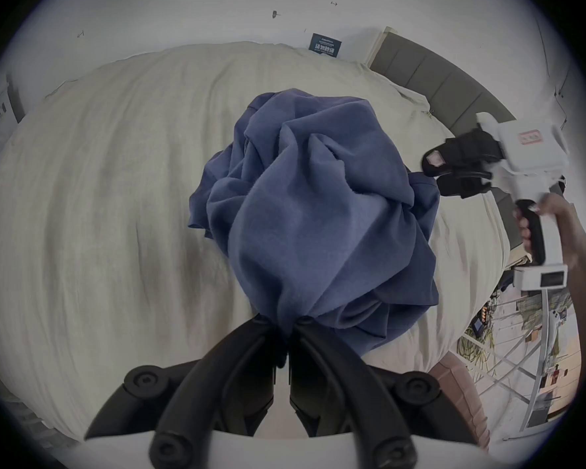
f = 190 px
Is it more than 100 cm from the camera to the point at (x=423, y=95)? (Y/N)

N

Who's farther from the camera here, the point at (x=215, y=226) or the point at (x=219, y=174)?

The point at (x=219, y=174) is further.

How much distance separates the camera from the point at (x=169, y=341)?

Somewhere near 10.6 cm.

how far between the point at (x=215, y=226) and the point at (x=169, y=341)

It comes to 9.8 cm.

Find the depth of the point at (x=250, y=244).

Somewhere near 8.7 cm.

